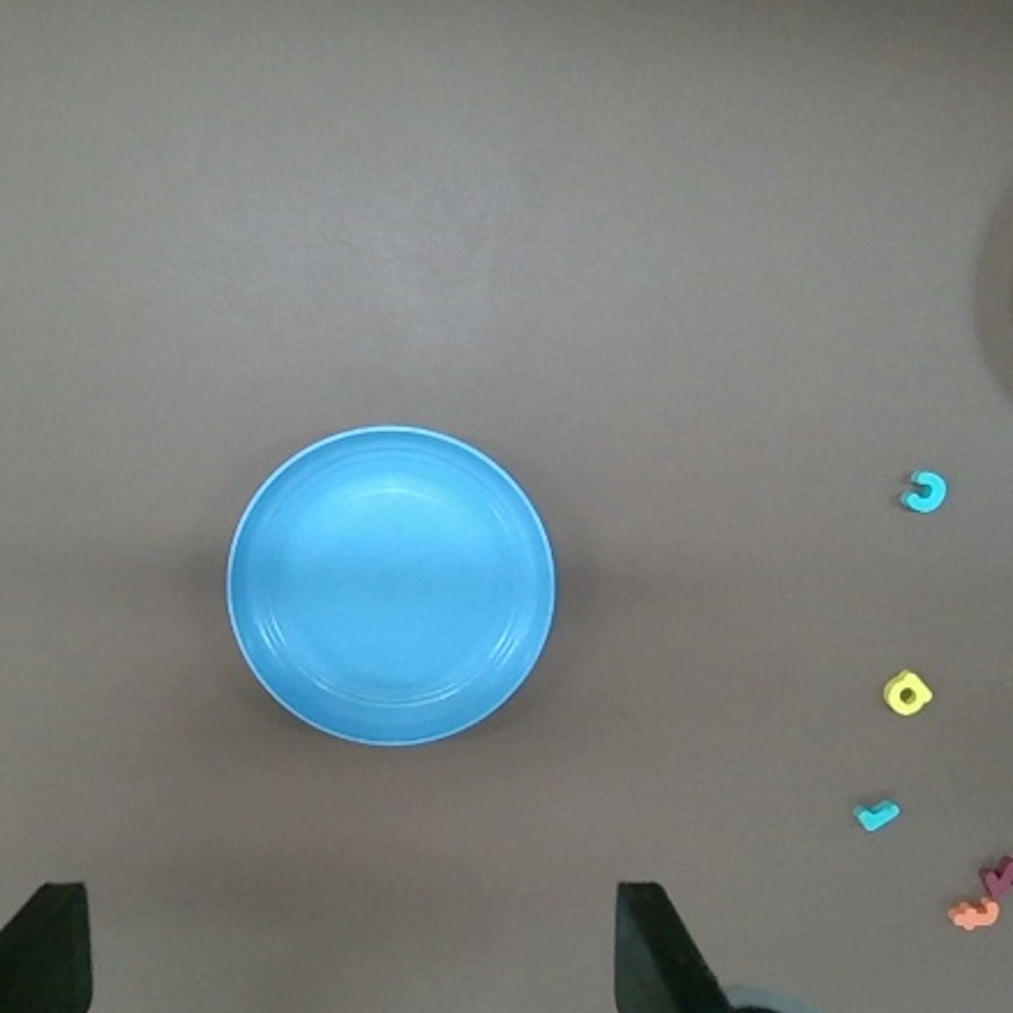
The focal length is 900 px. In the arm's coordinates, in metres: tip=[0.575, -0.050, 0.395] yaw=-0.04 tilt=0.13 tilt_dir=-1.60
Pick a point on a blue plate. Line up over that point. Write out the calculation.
Blue plate: at (391, 554)
Spot straight below the gripper: (393, 524)
Offset right in the picture ≈ -0.002 m
Offset up in the picture ≈ -0.019 m
Picture right, in the arm's axes = (cos(yaw), sin(yaw)) = (cos(-0.04), sin(-0.04)) = (0.999, -0.040)
Picture up, in the arm's axes = (-sin(yaw), cos(yaw)) = (0.040, 0.999)
Move = offset right × picture right + offset up × picture up = -0.002 × (0.999, -0.040) + (-0.019) × (0.040, 0.999) = (-0.003, -0.019) m
New position = tip + move = (0.575, -0.050) + (-0.003, -0.019) = (0.572, -0.069) m
Length of the move = √((-0.003)² + (-0.019)²) = 0.019 m
Already lined up (within 0.02 m)? 0.019 < 0.02, so yes
